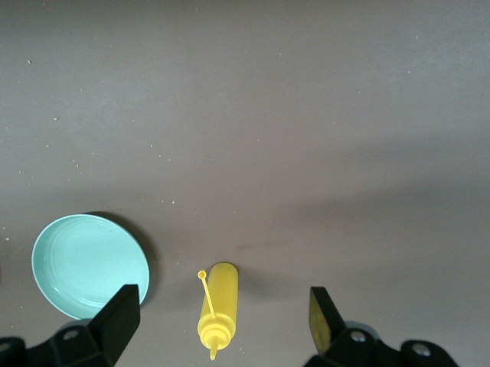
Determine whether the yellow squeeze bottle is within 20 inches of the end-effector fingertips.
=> yes
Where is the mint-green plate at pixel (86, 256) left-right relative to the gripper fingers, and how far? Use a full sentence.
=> The arm's lateral step to align the jaws with the mint-green plate is 10.3 inches left.
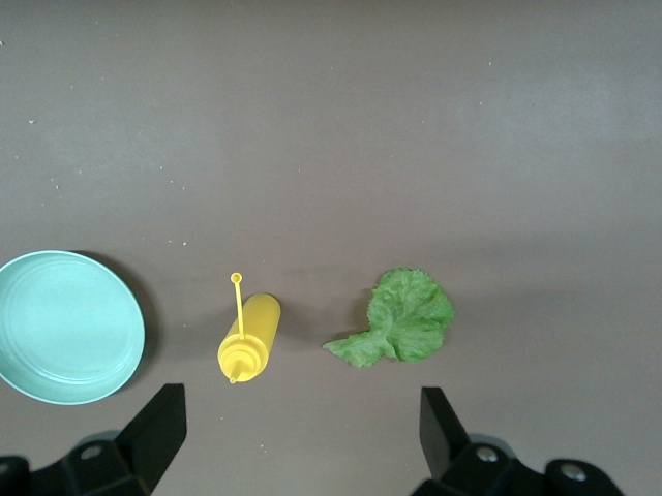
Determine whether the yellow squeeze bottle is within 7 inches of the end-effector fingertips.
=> no
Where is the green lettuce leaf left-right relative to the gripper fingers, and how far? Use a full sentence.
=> The arm's lateral step to align the jaws with the green lettuce leaf is 4.4 inches right.
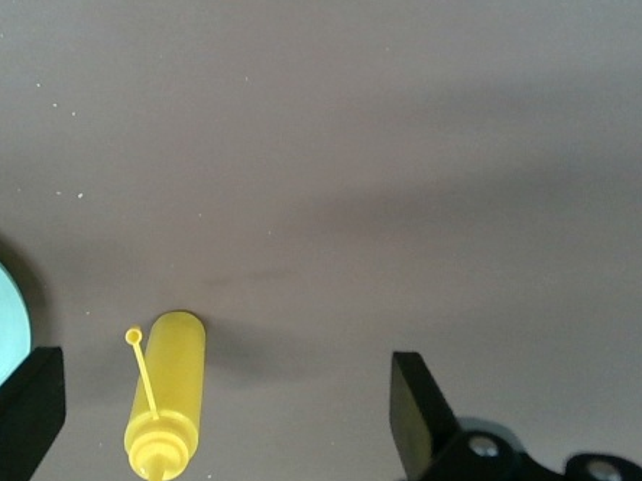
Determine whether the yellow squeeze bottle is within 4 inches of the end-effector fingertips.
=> no
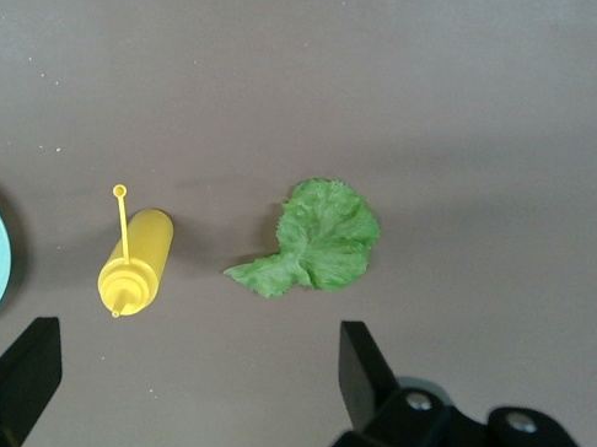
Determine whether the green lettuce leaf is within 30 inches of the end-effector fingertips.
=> yes
